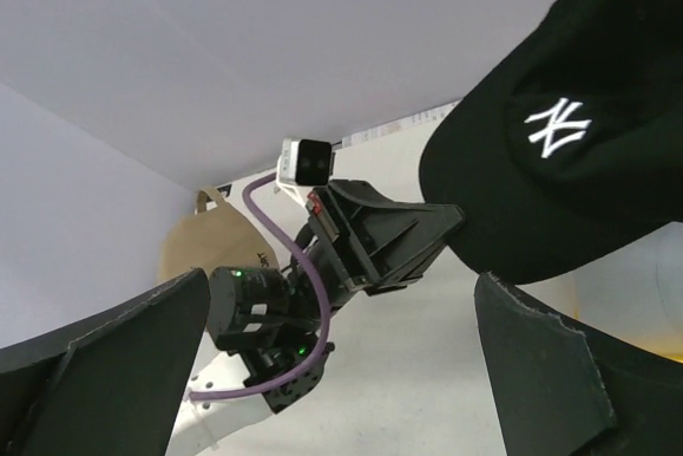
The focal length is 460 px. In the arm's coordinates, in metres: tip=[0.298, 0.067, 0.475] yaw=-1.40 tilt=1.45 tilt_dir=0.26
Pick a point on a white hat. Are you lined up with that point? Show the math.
White hat: at (662, 294)
Spot straight below the gripper: (597, 437)
Error right in the image: about 0.096 m
Error up in the image: about 0.111 m
Image right, in the arm's axes = (cos(yaw), sin(yaw)) = (cos(-1.40), sin(-1.40)) = (0.170, -0.985)
Image up, in the arm's axes = (-sin(yaw), cos(yaw)) = (0.985, 0.170)
Move = error right * image right + error up * image up = 0.096 * (0.170, -0.985) + 0.111 * (0.985, 0.170) = (0.126, -0.076) m
Goal = tip + move = (0.298, 0.067) + (0.126, -0.076) = (0.424, -0.009) m
Distance to move = sqrt(0.126^2 + (-0.076)^2) = 0.147 m
Lined up (within 0.02 m)? 0.147 >= 0.02, so no
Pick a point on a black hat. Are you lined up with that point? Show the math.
Black hat: at (593, 141)
Spot straight below the gripper: (597, 437)
Error right in the image: about 0.081 m
Error up in the image: about 0.119 m
Image right, in the arm's axes = (cos(yaw), sin(yaw)) = (cos(-1.40), sin(-1.40)) = (0.170, -0.985)
Image up, in the arm's axes = (-sin(yaw), cos(yaw)) = (0.985, 0.170)
Move = error right * image right + error up * image up = 0.081 * (0.170, -0.985) + 0.119 * (0.985, 0.170) = (0.131, -0.060) m
Goal = tip + move = (0.298, 0.067) + (0.131, -0.060) = (0.429, 0.007) m
Distance to move = sqrt(0.131^2 + (-0.060)^2) = 0.144 m
Lined up (within 0.02 m)? 0.144 >= 0.02, so no
